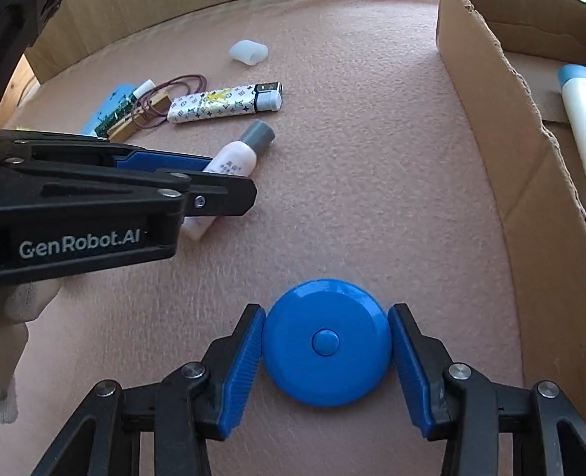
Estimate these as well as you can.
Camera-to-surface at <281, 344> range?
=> 4.3 in.
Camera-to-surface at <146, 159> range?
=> 5.2 in.
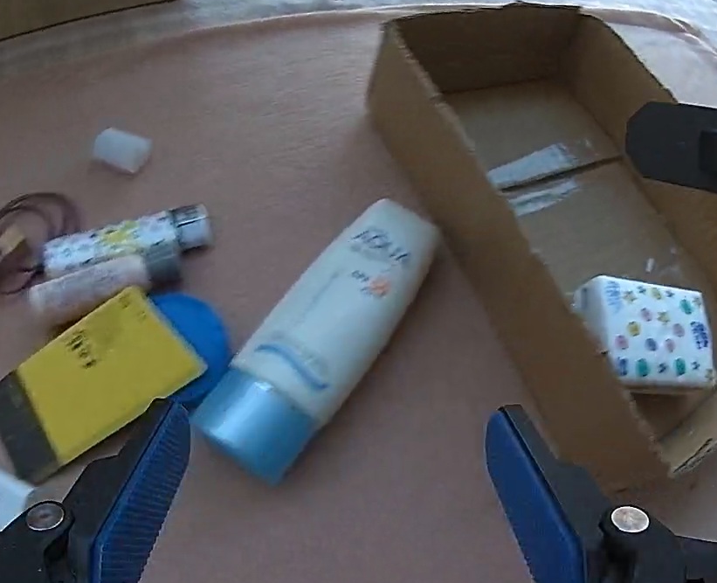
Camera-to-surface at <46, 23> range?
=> 12.1 in.
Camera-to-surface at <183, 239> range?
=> 9.6 in.
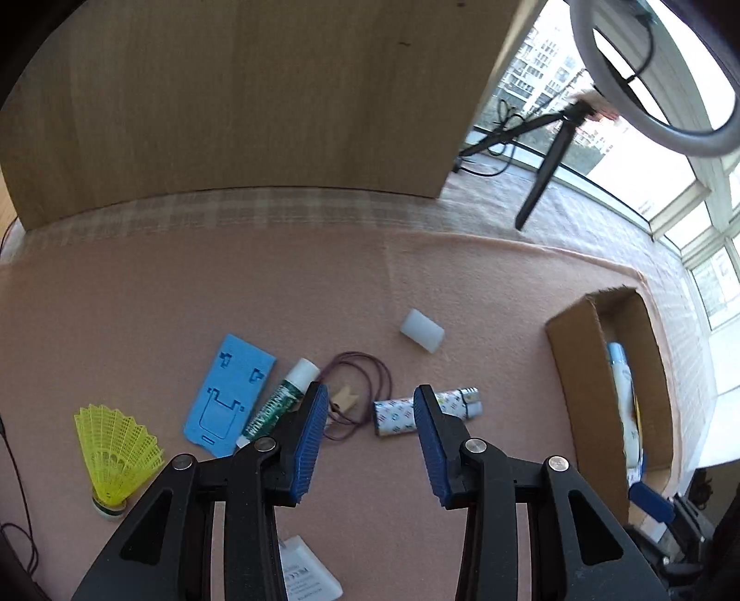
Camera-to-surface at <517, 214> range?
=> 12.0 in.
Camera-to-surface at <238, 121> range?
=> 6.9 in.
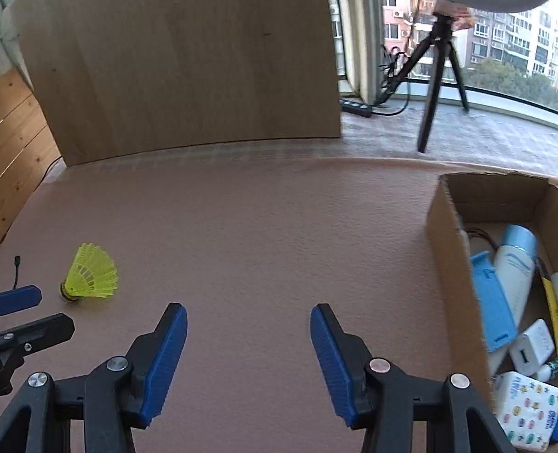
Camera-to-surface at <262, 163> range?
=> 14.3 in.
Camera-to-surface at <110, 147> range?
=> 17.3 in.
